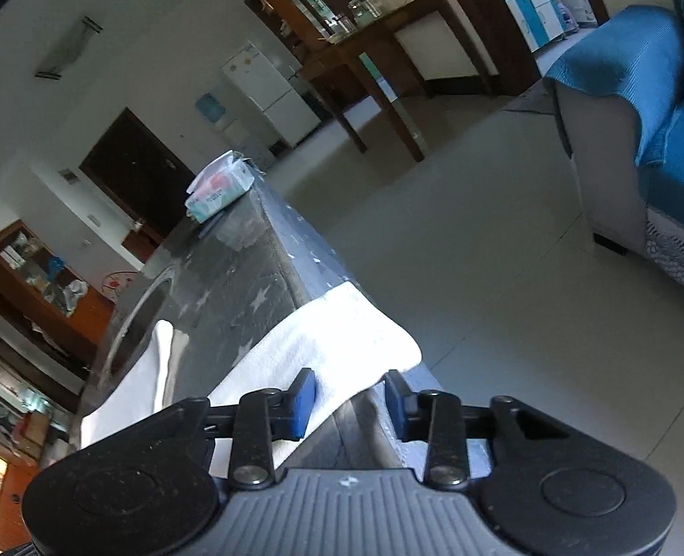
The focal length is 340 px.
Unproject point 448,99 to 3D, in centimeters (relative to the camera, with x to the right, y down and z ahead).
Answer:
(75.3, -129.7, 208.5)

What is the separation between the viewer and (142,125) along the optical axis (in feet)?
11.51

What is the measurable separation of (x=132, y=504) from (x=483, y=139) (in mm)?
1796

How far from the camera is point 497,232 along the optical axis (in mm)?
1069

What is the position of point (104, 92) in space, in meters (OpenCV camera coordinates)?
(-3.116, -2.495, 3.064)

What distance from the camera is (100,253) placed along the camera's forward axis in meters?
3.16

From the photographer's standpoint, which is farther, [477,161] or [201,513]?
[477,161]

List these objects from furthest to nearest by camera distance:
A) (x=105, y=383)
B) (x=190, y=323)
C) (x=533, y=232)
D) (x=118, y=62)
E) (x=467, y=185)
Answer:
(x=118, y=62)
(x=467, y=185)
(x=533, y=232)
(x=105, y=383)
(x=190, y=323)

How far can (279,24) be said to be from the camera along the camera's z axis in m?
3.28

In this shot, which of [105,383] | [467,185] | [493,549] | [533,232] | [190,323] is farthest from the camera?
[467,185]

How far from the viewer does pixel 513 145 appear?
1.32m

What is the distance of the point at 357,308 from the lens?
18.3 centimetres

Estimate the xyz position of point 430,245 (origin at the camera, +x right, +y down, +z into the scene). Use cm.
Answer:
(33.8, -12.7, 124.5)

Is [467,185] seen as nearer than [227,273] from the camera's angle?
No

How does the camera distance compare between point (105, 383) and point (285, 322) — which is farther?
point (105, 383)

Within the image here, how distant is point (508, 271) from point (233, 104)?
4.03m

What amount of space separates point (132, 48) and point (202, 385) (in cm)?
486.8

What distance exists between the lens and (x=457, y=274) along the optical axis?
3.501 feet

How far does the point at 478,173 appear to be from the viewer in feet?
4.42

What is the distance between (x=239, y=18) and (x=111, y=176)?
2705 millimetres

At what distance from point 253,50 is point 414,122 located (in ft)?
8.07

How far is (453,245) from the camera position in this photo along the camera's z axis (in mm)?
1167

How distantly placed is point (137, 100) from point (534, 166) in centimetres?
447.3
